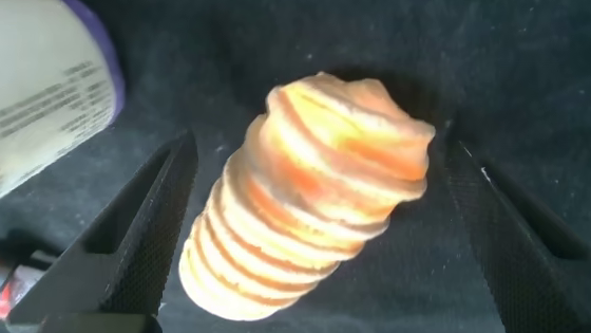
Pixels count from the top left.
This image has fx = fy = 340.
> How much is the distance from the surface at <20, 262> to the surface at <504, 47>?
I'd say 30.6 cm.
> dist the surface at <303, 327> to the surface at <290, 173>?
16.0 cm
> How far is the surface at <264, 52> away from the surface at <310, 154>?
4.6 cm
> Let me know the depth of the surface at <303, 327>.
That's 23.0 cm.
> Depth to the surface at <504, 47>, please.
10.3 cm or so.
